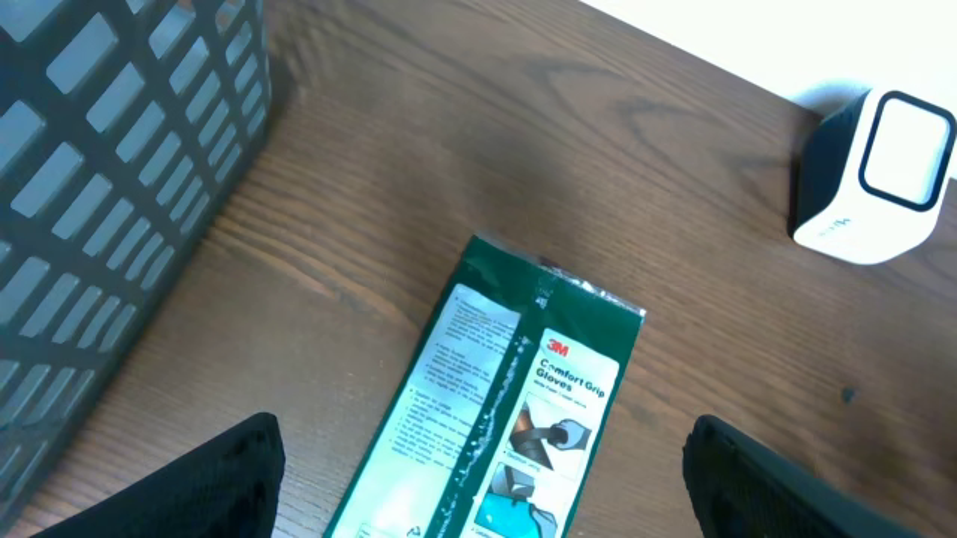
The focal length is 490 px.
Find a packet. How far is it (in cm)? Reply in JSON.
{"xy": [476, 462], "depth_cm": 30.4}
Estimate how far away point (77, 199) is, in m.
0.17
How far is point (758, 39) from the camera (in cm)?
43.7
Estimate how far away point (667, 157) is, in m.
0.42
